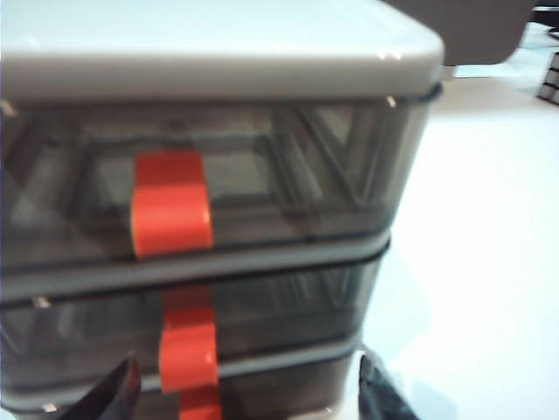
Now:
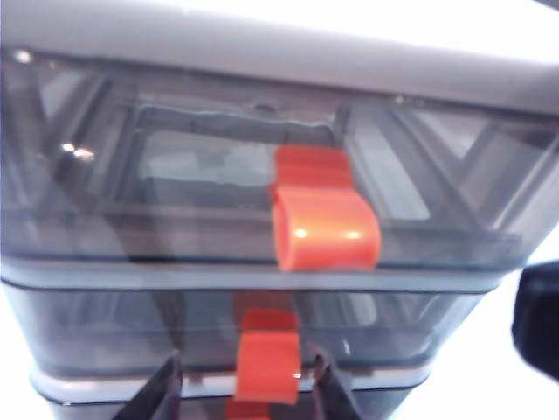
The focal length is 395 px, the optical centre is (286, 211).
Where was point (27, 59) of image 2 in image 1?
out of view
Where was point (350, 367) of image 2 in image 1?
[292, 342]
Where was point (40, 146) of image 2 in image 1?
out of view
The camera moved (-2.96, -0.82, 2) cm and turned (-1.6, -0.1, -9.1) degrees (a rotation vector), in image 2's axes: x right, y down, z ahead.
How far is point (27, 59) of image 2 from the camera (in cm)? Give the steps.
Match in image 1: out of view, so can't triangulate
Depth by eye ≈ 7.5 cm
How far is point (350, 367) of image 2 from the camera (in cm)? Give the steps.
Match in image 1: (292, 342)
Lens distortion: small
Corrected for the turn = (292, 342) rotated by (1.6, 0.1, 9.1) degrees = (273, 329)
Shift in x = 273 - 350 = -77 px
Pixels from centre = 273 - 286 = -13 px
Depth = (focal length * move right - pixels from centre * move ahead) / shift = (395 * (-2.96) - (-13) * 2) / (-77) = (-1169.2 - (-26)) / (-77) = -1143.2 / (-77) = 14.8 cm
